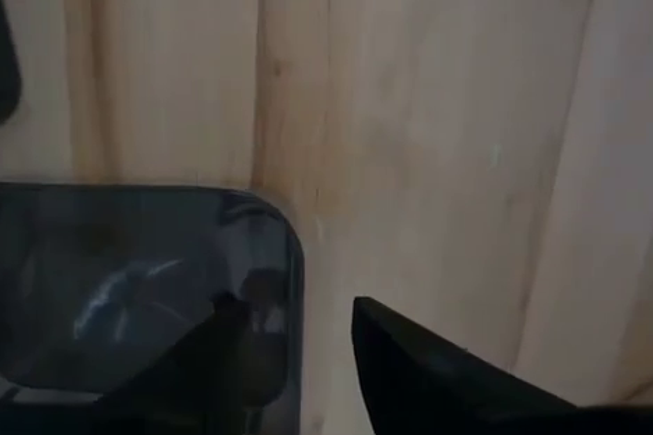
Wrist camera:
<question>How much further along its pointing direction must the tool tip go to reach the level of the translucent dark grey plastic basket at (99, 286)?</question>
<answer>12.0 centimeters.</answer>
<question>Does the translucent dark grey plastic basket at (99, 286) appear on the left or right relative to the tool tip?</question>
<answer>Left.</answer>
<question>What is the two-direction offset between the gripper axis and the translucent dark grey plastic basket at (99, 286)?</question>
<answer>10.0 centimeters left, 4.8 centimeters down.</answer>
